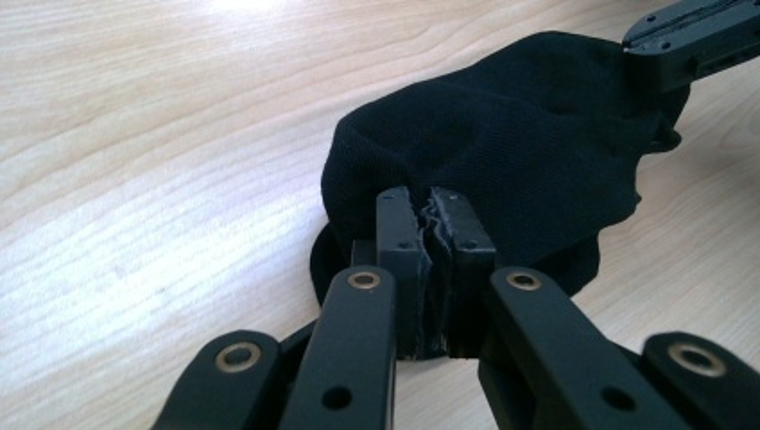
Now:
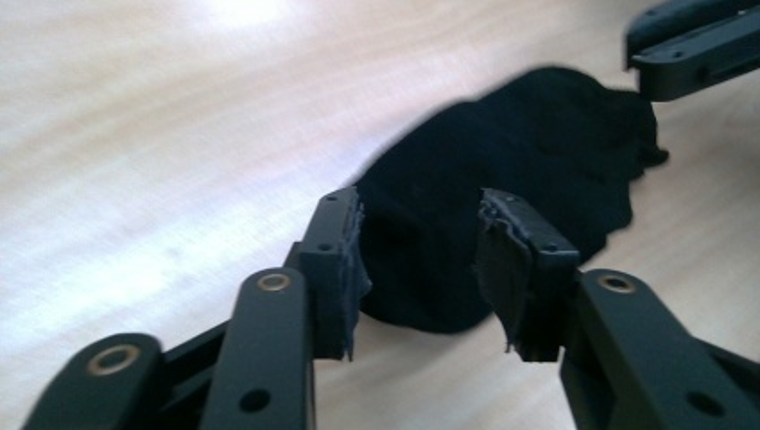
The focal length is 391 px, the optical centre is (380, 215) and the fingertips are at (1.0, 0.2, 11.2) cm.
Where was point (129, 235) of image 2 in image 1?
[118, 273]
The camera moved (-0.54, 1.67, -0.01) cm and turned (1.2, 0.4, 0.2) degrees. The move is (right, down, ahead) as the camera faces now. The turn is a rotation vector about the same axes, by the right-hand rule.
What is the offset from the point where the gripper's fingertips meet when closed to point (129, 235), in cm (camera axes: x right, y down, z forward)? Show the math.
Match in image 1: (118, 273)
Lens distortion: small
With the camera's turn undone = (118, 273) rotated by (-1.2, -0.4, -0.2) degrees = (113, 283)
Disparity in y = 283 − 235 = 48 px
Pixels from centre = 283 − 215 = 68 px
Depth = (focal length × move down − pixels from centre × move ahead) / disparity = (391 × 1.67 − 68 × (-0.01)) / 48 = (652.97 − (-0.68)) / 48 = 653.65 / 48 = 13.6 cm
Right of the camera = (x − centre x) × depth / focal length = (129 − 380) × 13.6 / 391 = -8.7 cm
Down from the camera = (y − centre y) × depth / focal length = (235 − 215) × 13.6 / 391 = 0.7 cm
From the fingertips = (right, down, depth) − fingertips = (-8.7, 0.7, 13.6) − (1.0, 0.2, 11.2) = (-9.7, 0.5, 2.4) cm
Would closing now pinch that exact spot? no
